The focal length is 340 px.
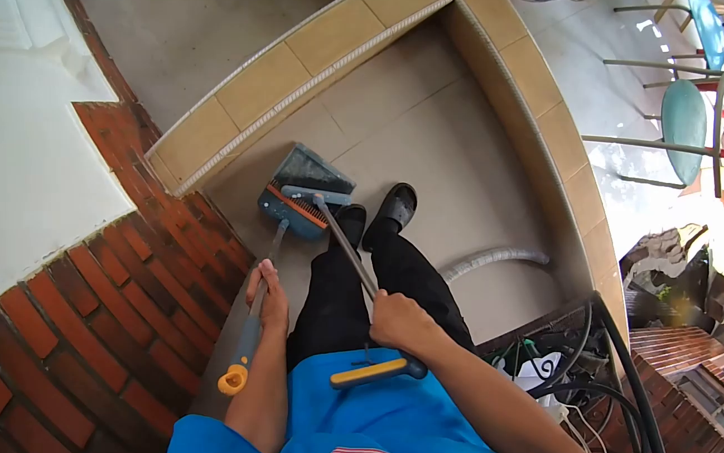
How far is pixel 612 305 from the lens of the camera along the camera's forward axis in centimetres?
117.0

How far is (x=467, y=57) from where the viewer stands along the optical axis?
3.317ft

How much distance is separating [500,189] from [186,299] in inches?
42.77

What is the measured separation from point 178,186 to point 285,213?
0.350 m

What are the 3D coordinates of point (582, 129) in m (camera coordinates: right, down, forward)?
(0.942, -0.415, 1.203)

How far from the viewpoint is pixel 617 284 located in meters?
1.153

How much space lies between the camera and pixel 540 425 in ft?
0.969

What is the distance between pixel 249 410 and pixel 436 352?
25.2cm

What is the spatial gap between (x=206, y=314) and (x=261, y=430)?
443 millimetres

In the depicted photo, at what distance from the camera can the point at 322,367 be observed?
1.599ft

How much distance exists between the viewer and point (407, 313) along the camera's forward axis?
1.440 ft

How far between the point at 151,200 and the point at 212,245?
0.245 m

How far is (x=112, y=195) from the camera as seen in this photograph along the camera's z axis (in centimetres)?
66.7

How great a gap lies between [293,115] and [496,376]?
38.23 inches

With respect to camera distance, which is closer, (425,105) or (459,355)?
(459,355)

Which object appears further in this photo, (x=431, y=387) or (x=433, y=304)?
(x=433, y=304)

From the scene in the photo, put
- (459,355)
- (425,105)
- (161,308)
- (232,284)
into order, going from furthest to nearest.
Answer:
1. (425,105)
2. (232,284)
3. (161,308)
4. (459,355)

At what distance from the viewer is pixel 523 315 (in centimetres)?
134.1

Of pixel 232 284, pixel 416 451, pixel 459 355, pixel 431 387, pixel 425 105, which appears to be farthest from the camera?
pixel 425 105

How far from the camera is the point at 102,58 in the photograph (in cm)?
83.8

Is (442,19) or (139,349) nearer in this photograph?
(139,349)

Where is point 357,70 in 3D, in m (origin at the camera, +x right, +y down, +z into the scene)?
(-0.013, -0.516, 1.052)

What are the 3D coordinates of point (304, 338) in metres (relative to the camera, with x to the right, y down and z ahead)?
(-0.096, 0.188, 0.552)
